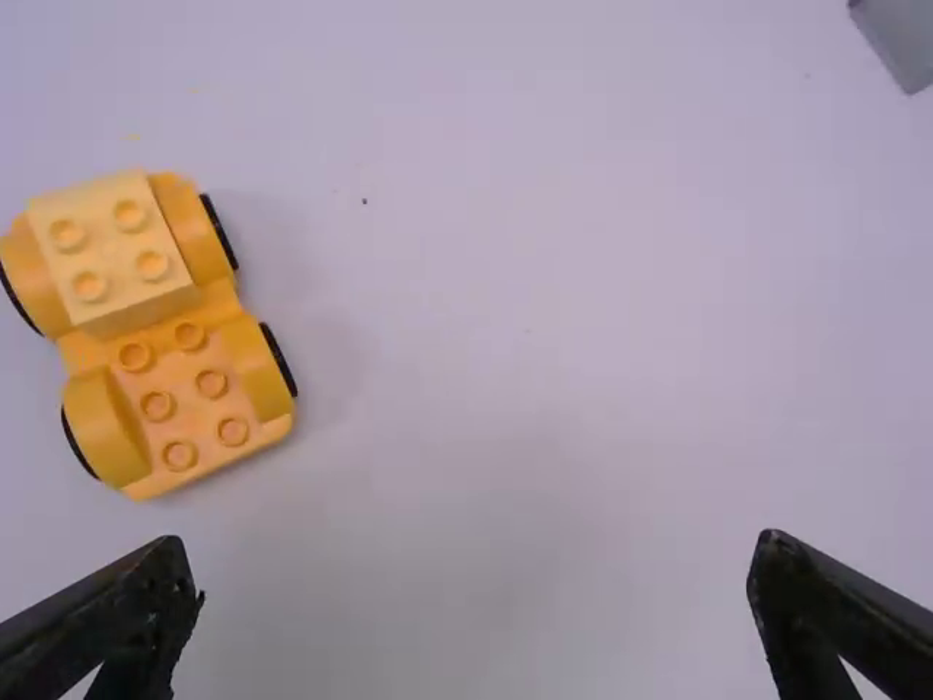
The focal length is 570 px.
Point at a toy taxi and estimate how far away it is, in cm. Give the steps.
Location: (146, 328)
Edge pixels: (77, 186), (211, 473)
Span in the image = √((211 − 77)² + (473 − 186)²) = 317 px
Real span ≈ 8.9 cm
Depth = focal length × real span / span in the image = 570 × 8.9 / 317 = 16.0 cm
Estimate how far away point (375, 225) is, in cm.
21.9
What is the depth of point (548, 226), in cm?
23.8
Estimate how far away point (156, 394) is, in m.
0.166
